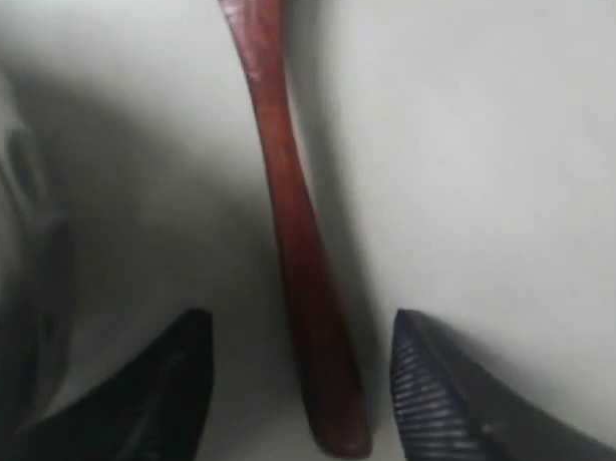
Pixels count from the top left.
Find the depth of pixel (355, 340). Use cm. Roughly 12.5 cm.
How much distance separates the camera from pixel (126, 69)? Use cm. Its depth is about 11.6 cm.
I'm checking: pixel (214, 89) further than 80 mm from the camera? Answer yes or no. yes
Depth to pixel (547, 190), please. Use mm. I'd say 108 mm.
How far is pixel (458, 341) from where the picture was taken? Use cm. It's about 12.1 cm away.
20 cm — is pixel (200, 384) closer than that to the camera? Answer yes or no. yes
